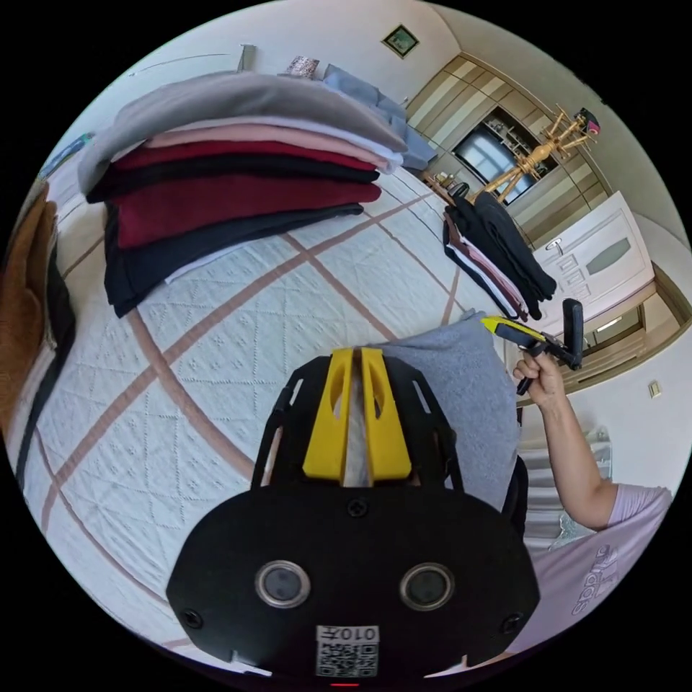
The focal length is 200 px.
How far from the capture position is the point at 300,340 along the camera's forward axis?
195 mm

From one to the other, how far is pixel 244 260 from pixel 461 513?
10.34 inches

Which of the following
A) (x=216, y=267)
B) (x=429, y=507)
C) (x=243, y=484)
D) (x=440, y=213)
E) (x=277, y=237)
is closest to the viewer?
(x=429, y=507)

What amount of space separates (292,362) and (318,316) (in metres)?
0.060

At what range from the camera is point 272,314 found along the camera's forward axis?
19.1cm

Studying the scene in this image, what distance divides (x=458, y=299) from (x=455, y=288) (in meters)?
0.031

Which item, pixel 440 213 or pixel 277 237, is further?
pixel 440 213

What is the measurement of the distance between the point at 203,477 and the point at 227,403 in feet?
0.217

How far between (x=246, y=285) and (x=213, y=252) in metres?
0.060

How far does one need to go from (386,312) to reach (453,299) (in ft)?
0.679

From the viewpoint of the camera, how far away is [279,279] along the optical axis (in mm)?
208

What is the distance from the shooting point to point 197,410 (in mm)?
134

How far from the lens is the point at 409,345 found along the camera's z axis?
0.821ft

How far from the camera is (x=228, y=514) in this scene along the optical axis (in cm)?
4.2

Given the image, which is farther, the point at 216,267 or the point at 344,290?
the point at 344,290

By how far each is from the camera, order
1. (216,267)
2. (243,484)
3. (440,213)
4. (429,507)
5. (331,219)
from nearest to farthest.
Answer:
(429,507), (243,484), (216,267), (331,219), (440,213)

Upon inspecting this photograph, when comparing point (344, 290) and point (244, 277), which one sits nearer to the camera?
point (244, 277)

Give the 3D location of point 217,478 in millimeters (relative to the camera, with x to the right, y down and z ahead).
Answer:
(-104, 99, 122)

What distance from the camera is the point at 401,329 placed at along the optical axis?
265mm

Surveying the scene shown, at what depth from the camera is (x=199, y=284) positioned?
0.542 feet

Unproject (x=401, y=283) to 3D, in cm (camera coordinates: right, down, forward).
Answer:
(8.6, -11.1, 30.5)

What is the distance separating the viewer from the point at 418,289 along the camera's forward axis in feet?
1.056

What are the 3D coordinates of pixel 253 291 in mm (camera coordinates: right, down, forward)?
(-98, -63, 189)
